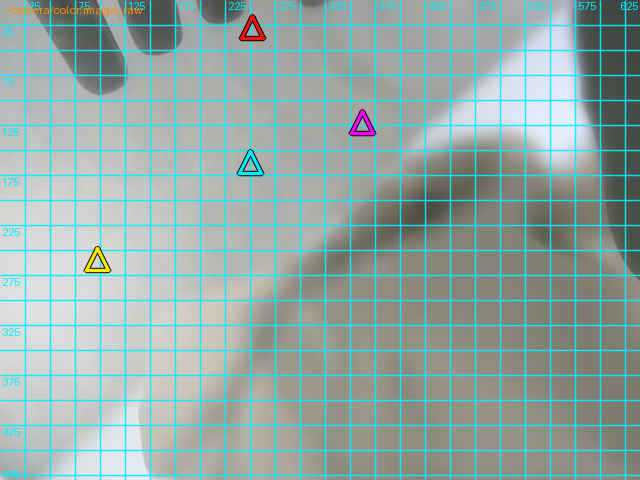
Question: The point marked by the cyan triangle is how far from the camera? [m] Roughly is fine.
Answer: About 0.67 m.

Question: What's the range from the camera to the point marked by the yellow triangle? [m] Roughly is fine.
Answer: About 0.65 m.

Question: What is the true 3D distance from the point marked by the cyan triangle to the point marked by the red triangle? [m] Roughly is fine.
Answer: About 0.15 m.

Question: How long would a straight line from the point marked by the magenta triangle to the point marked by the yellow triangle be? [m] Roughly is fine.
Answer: About 0.34 m.

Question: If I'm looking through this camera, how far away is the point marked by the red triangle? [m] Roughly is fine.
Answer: About 0.65 m.

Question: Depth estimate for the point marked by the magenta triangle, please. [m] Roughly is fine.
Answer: About 0.70 m.

